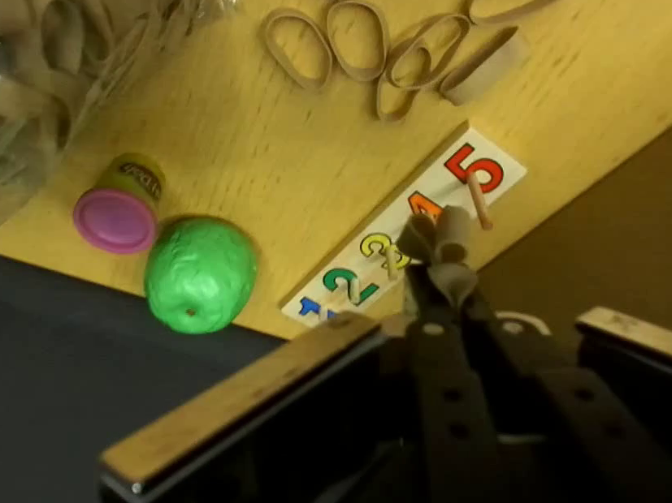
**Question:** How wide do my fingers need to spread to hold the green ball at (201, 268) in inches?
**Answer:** 2.9in

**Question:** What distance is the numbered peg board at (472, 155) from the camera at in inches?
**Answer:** 14.7in

